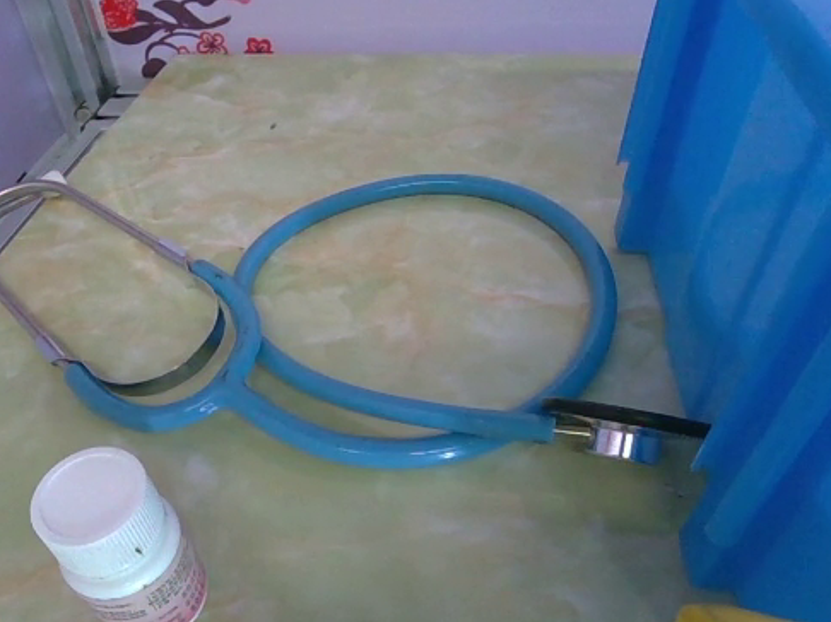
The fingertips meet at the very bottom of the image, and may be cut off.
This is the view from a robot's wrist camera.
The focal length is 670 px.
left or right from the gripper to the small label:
left
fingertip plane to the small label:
43 mm
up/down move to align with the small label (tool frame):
down by 53 mm
